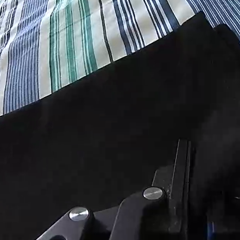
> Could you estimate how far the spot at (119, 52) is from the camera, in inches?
Approx. 7.3 inches.
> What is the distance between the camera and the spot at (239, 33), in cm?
Approx. 14.5 centimetres.
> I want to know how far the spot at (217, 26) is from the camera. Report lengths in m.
Approx. 0.152 metres.
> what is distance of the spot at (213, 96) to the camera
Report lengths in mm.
Approx. 126 millimetres.
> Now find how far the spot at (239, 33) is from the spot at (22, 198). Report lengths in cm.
Approx. 20.6 centimetres.
